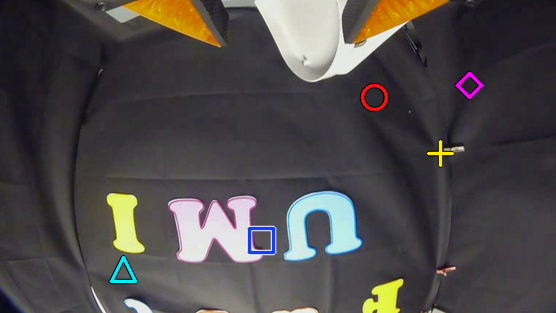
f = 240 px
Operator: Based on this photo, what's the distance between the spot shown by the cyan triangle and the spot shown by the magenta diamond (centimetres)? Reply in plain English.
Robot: Just about 184.6 cm.
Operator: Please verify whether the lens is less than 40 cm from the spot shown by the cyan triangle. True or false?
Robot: False
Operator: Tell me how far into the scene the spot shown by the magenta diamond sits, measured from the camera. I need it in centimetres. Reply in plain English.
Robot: 72.6 cm from the camera.
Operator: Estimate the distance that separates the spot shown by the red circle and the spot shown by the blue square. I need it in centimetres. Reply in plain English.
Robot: Best guess: 86.1 cm.
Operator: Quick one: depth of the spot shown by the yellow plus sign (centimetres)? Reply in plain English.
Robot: It's about 93.7 cm away.
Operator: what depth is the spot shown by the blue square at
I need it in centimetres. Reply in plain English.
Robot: Around 89.9 cm.
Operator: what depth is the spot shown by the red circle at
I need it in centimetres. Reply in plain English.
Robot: It's 97.6 cm away.
